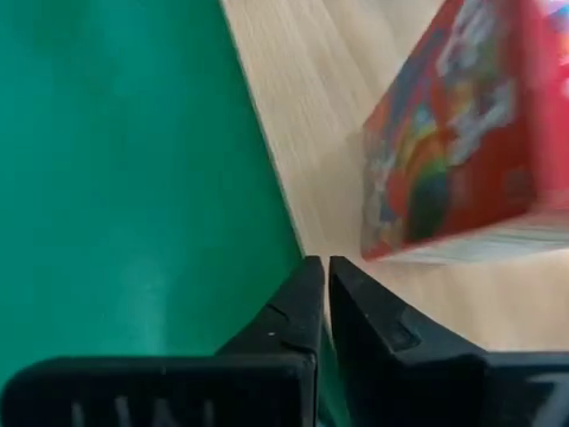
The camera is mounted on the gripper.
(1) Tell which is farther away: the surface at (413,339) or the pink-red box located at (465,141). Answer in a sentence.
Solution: In this photo, of the surface at (413,339) and the pink-red box located at (465,141), the more distant one is the pink-red box located at (465,141).
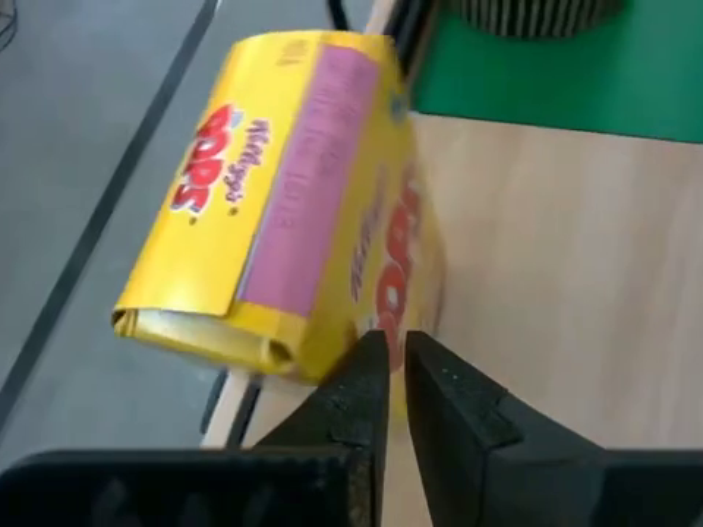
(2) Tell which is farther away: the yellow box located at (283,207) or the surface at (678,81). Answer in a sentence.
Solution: In this photo, of the yellow box located at (283,207) and the surface at (678,81), the more distant one is the surface at (678,81).
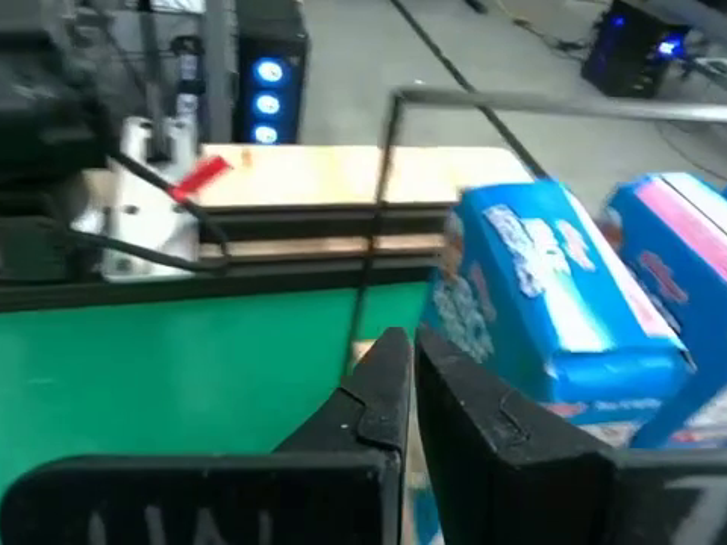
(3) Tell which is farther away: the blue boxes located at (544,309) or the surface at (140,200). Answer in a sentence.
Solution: In this photo, of the blue boxes located at (544,309) and the surface at (140,200), the more distant one is the surface at (140,200).
